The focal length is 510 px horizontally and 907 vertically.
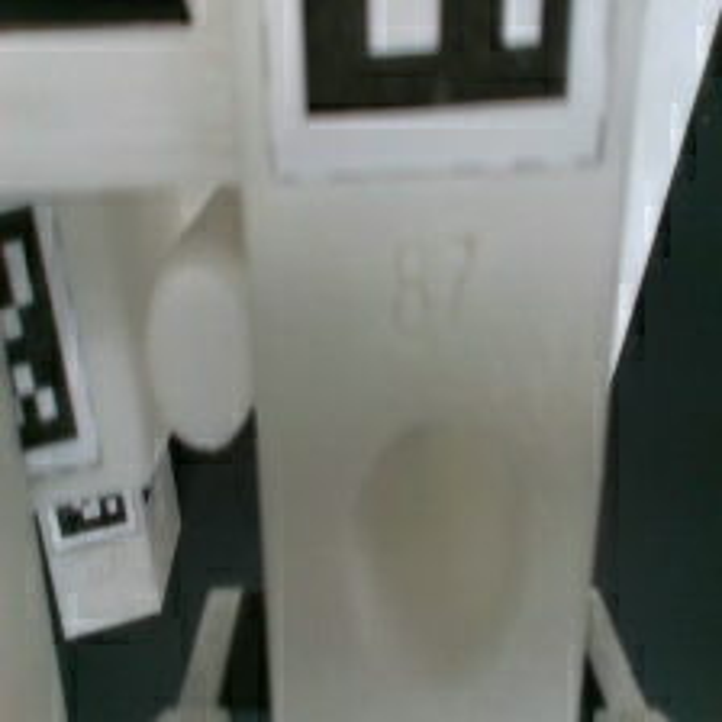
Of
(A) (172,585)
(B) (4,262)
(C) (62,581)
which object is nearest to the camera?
(B) (4,262)

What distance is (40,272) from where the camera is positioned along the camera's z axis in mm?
72

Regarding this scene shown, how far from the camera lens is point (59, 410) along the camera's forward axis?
0.076 m

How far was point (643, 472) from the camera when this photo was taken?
19.4cm

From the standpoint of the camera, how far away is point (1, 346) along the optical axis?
73mm

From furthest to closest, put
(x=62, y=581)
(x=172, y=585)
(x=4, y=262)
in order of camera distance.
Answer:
(x=172, y=585) > (x=62, y=581) > (x=4, y=262)

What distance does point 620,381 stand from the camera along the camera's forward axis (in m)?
0.187

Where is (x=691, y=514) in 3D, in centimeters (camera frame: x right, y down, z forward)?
(12.6, 3.5, 19.7)

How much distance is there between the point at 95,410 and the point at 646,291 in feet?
0.571

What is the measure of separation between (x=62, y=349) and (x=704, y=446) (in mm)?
209

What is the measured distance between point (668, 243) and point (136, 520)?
0.616 ft

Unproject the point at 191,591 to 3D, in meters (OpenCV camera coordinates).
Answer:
(-0.067, 0.051, 0.195)

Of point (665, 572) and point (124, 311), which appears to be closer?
point (124, 311)

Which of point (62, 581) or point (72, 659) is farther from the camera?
point (72, 659)

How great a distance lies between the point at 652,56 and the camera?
0.443ft

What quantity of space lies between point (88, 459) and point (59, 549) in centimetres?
11.1

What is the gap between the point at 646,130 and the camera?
0.139 m

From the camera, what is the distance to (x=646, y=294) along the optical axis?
180 mm

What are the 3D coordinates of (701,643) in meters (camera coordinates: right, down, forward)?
(0.138, 0.067, 0.209)

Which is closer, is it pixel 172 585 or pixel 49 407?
pixel 49 407

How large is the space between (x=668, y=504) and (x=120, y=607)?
0.202 meters

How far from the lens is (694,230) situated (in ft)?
0.578
